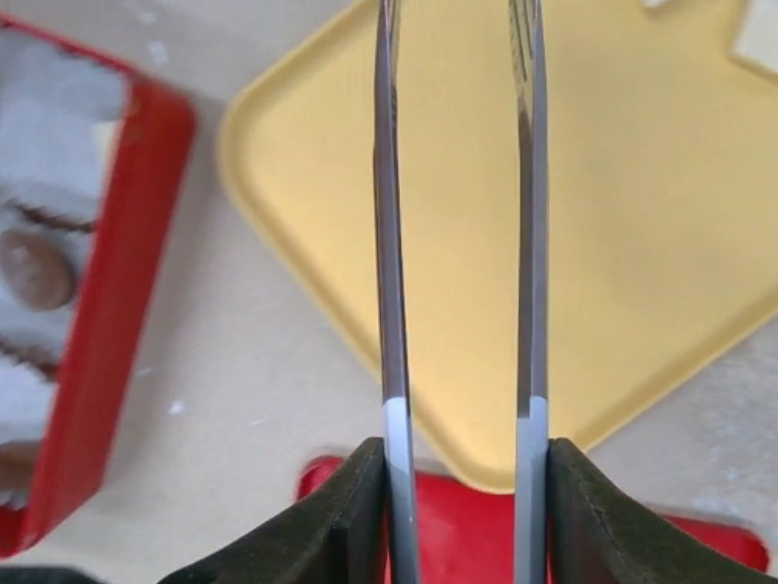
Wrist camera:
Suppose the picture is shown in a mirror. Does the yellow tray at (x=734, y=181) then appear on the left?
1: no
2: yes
2
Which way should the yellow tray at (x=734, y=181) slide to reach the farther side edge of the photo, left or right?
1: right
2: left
2
